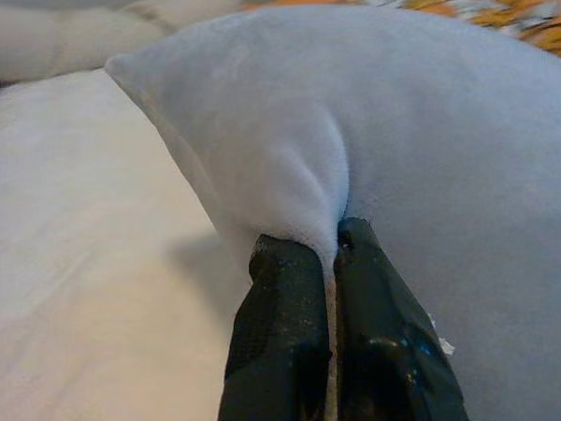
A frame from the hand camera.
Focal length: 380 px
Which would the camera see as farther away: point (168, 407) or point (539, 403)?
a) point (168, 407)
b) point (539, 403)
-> a
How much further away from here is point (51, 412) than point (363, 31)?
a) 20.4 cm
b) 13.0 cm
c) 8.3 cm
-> b
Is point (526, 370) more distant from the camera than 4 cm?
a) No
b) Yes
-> b
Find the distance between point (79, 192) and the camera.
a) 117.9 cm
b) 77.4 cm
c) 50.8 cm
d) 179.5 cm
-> c
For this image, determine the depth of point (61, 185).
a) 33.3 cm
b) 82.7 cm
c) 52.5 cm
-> c
